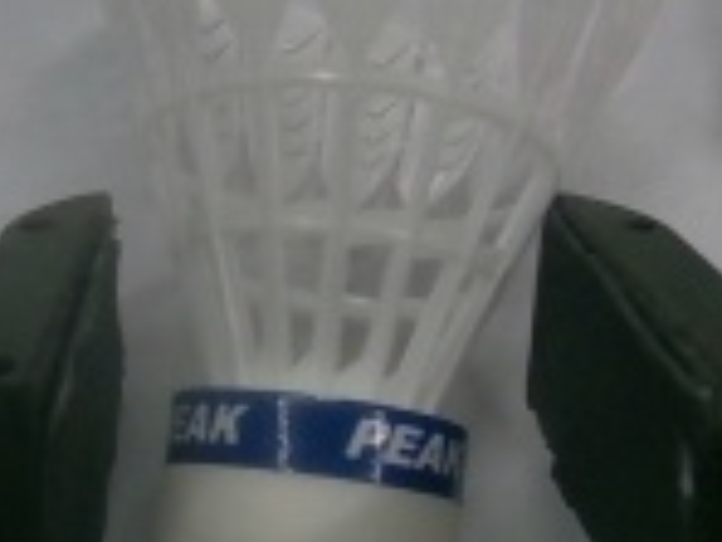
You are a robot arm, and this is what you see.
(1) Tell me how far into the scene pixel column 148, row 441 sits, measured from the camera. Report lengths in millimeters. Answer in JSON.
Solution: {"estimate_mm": 107}
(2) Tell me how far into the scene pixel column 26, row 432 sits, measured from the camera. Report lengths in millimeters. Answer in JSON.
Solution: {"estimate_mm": 65}
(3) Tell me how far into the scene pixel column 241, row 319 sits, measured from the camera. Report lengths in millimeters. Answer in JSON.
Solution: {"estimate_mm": 87}
